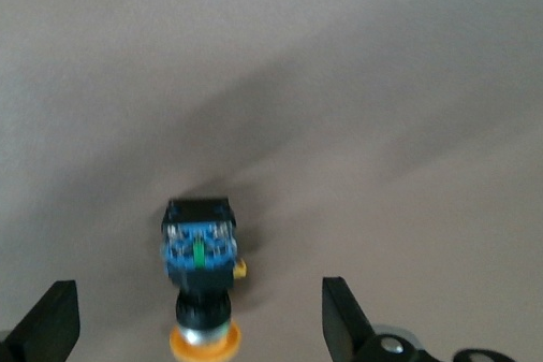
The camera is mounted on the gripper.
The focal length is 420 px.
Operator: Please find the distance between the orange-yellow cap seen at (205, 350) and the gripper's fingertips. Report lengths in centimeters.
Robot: 7.0 centimetres
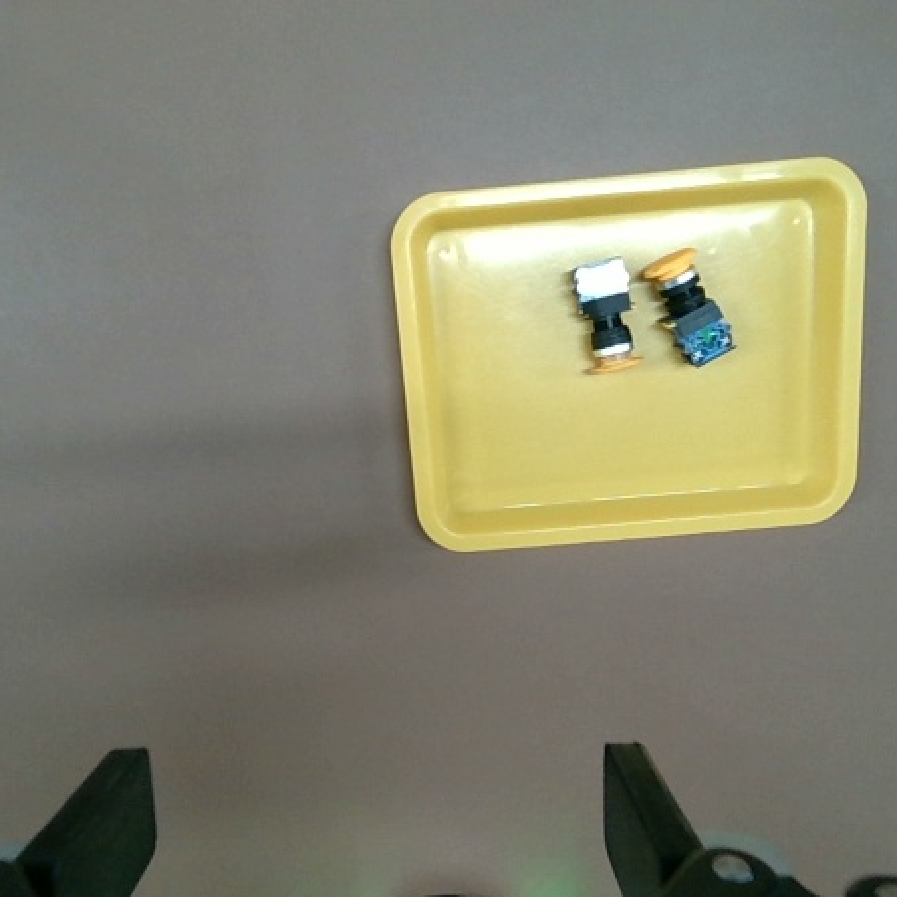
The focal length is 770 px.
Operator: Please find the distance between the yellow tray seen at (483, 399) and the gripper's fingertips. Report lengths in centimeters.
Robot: 44.8 centimetres
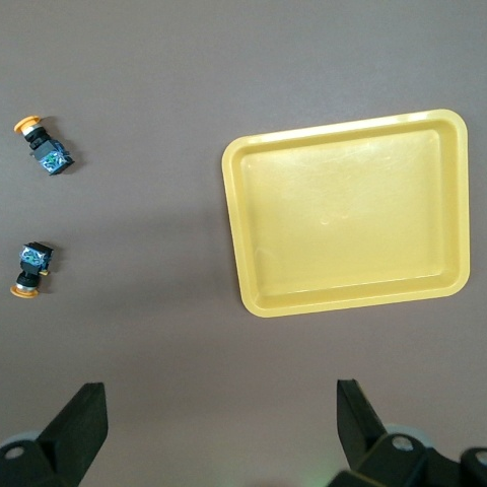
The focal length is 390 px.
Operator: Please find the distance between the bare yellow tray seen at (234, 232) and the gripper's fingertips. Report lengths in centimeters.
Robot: 40.6 centimetres
